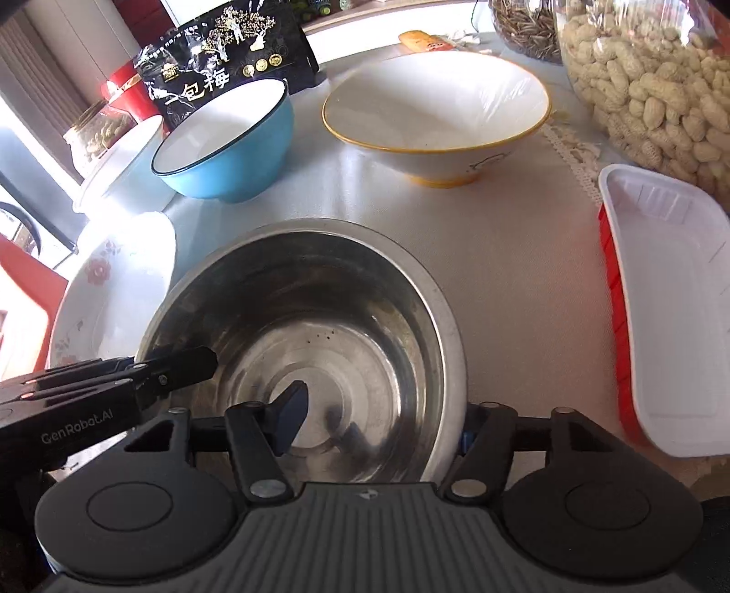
What's the camera-distance offset of the point at column 270, row 163 beyond the point at column 500, row 463? In centimeters, please. about 19.7 centimetres
Please give distance of the point at column 623, row 334 from the point at column 143, row 186. In centimeters, please. about 41.5 centimetres
From the camera, how far is the point at column 143, row 186? In centimeters, please. about 28.4 centimetres
How far is the point at column 561, row 88 beyond the point at column 232, row 153 as seen from the camera? In centimeters, please. about 5.1 centimetres
The point at column 262, row 163 and the point at column 500, row 463: distance? In centimeters, please. about 26.7 centimetres
